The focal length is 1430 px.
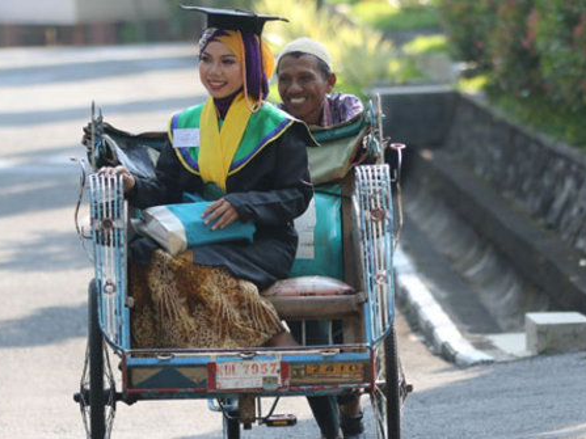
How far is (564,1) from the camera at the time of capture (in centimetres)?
1459

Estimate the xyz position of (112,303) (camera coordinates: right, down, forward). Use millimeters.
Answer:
(-675, 313, 5331)

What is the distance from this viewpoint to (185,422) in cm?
763

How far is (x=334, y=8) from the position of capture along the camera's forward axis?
3748cm

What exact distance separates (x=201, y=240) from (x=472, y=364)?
13.4 feet

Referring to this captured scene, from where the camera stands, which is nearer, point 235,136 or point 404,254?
point 235,136

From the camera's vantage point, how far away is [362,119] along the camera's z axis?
6.15 m

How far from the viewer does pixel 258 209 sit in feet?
18.0

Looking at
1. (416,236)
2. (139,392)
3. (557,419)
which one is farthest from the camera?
(416,236)

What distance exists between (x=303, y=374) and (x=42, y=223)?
30.8 feet

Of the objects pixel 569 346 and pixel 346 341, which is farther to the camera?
pixel 569 346

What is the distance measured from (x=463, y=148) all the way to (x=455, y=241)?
2.97 m

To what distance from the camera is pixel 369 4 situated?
39.3 metres

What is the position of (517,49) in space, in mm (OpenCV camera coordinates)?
(2613, -1986, 16675)

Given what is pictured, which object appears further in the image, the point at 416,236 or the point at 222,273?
the point at 416,236

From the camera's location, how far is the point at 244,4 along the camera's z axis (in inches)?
1493

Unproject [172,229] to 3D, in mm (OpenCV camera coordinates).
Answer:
(-453, 39, 5368)

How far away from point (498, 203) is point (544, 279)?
2944 millimetres

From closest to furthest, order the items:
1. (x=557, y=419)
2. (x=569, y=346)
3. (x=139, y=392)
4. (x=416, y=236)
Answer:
(x=139, y=392)
(x=557, y=419)
(x=569, y=346)
(x=416, y=236)

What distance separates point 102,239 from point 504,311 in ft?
24.2

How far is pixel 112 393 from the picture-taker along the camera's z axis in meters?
5.45

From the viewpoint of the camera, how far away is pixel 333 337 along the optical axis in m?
5.77

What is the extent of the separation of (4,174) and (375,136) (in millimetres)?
11965
